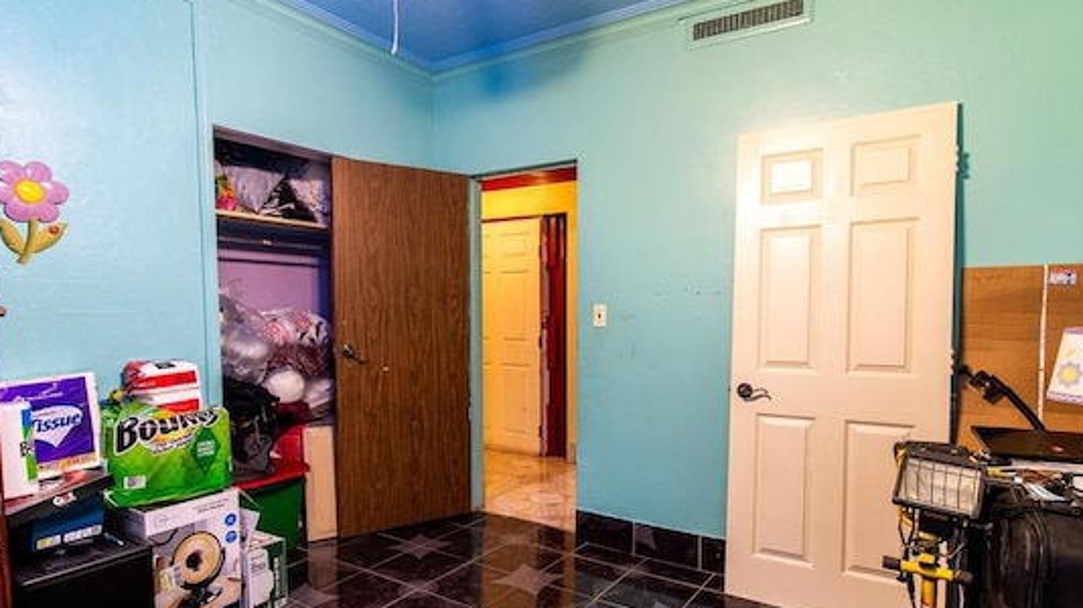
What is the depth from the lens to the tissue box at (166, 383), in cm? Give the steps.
Opposite edges: (122, 387), (201, 386)
Actual span parallel to the image plane ≈ 31.5 cm
Span in the image = √((201 - 122)² + (387 - 386)²) = 79 px
Focal length ≈ 580 px
Depth = focal length × actual span / span in the image = 580 × 31.5 / 79 = 231.3 cm
